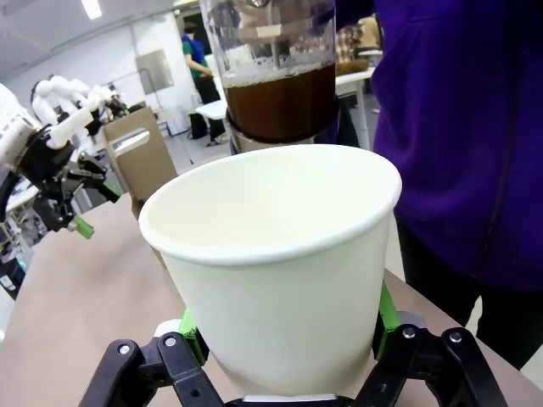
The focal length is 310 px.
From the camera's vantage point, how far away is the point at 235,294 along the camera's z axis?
71 mm

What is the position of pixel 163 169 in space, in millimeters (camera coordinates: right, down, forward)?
(-166, -64, 457)

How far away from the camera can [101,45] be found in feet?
14.904

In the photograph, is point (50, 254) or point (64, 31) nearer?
point (50, 254)

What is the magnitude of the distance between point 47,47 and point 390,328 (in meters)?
6.139

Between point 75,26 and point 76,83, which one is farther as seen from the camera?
point 75,26

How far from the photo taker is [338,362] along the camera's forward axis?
91 millimetres

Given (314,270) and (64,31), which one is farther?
(64,31)

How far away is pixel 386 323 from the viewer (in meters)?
0.103

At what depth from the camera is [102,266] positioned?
49.9cm

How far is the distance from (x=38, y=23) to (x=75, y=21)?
793 mm

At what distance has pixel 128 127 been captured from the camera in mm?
417

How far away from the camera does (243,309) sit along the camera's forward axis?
0.240 feet

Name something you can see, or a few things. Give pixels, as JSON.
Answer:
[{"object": "press pot", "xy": [271, 51]}, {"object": "drink", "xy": [280, 93]}, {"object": "white cup", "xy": [280, 263]}]

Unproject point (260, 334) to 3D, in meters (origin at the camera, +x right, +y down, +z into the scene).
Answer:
(-0.003, 0.033, 0.078)

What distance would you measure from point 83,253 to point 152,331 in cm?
34.2

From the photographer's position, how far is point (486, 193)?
9.04 inches

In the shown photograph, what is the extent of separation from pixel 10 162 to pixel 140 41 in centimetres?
586.7
